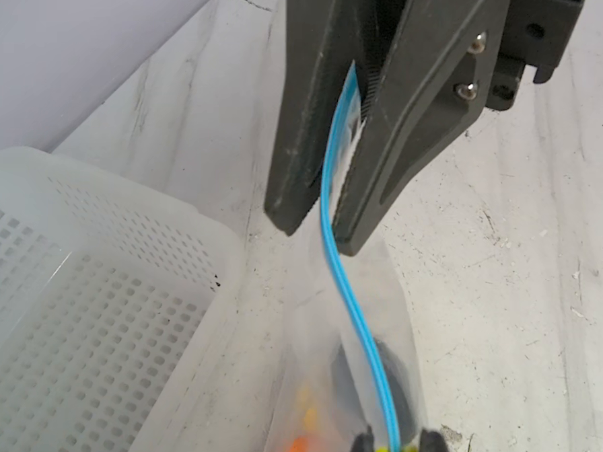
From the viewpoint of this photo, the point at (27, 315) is 0.490m away.
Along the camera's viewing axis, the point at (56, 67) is 0.581m out.
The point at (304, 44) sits 0.116m from the camera.
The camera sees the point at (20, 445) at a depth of 0.438m.
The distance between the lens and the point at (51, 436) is 0.434m.
